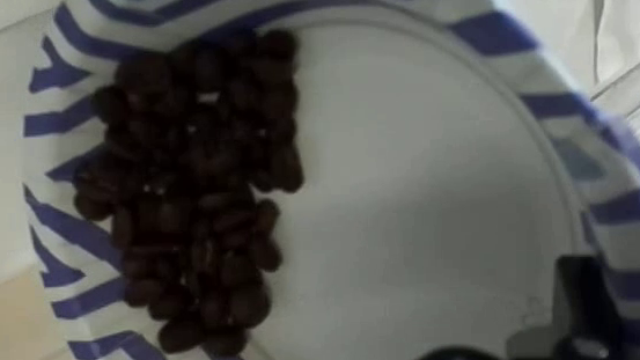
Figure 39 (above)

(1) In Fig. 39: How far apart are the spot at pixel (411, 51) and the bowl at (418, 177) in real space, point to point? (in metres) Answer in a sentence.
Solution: A string stretched from the spot at pixel (411, 51) to the bowl at (418, 177) would measure 0.030 m.
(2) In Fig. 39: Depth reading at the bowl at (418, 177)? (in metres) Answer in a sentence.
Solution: From the lens, the bowl at (418, 177) is about 0.188 m away.
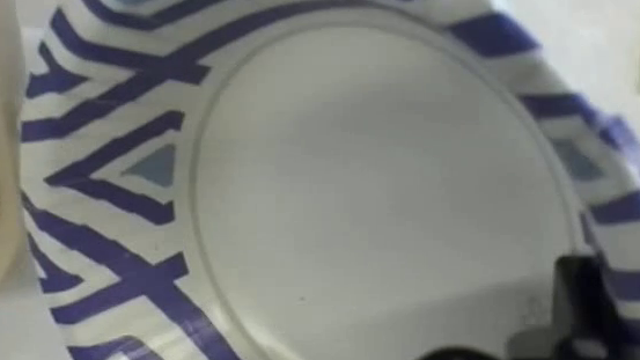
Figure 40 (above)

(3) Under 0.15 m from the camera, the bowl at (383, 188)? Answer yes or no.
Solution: No
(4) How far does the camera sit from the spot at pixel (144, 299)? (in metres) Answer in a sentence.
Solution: From the viewpoint of this photo, the spot at pixel (144, 299) is 0.215 m away.
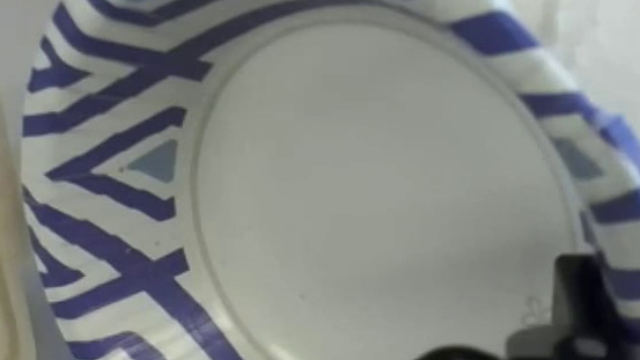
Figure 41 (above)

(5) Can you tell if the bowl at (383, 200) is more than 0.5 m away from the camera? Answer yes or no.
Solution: No
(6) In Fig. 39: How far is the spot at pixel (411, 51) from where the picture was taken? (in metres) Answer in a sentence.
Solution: The scene depth at the spot at pixel (411, 51) is 0.173 m.
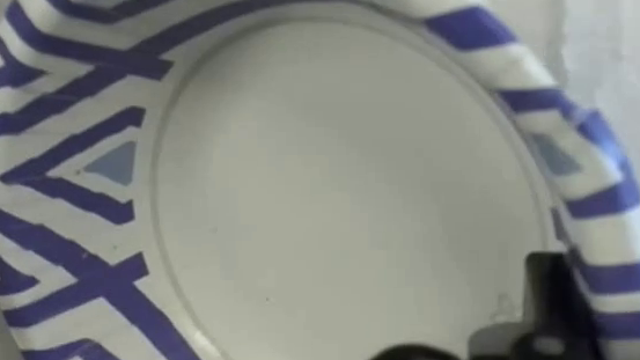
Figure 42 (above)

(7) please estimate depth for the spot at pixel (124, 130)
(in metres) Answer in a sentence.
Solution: Seen from the camera, the spot at pixel (124, 130) lies at a depth of 0.195 m.
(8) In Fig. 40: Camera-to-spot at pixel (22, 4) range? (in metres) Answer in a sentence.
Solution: Relative to the camera, the spot at pixel (22, 4) sits at a depth of 0.233 m.
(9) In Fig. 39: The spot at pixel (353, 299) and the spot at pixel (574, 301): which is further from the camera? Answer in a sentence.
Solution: Given the spot at pixel (353, 299) and the spot at pixel (574, 301), the farther one from the lens is the spot at pixel (353, 299).
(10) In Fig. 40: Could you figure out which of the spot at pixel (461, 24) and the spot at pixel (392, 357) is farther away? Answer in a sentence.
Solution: Looking at the spot at pixel (461, 24) and the spot at pixel (392, 357), the one further back is the spot at pixel (392, 357).
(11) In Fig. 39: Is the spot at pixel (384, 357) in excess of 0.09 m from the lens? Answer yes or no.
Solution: Yes
